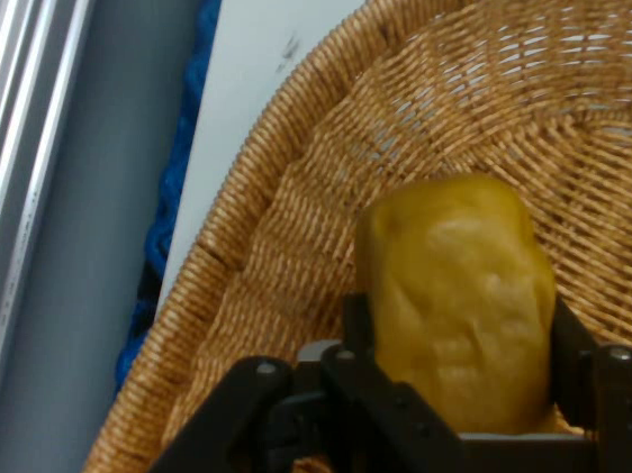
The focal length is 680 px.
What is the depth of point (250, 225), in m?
0.24
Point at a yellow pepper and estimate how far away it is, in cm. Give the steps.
Position in the image: (454, 273)
Endpoints: (373, 320), (555, 296)
Size in the image = sqrt((555 - 373)^2 + (320 - 296)^2) = 184 px
True size ≈ 4.3 cm
Distance from the camera = focal length * true size / size in the image = 680 * 4.3 / 184 = 15.9 cm
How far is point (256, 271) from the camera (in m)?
0.25
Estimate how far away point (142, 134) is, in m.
0.59
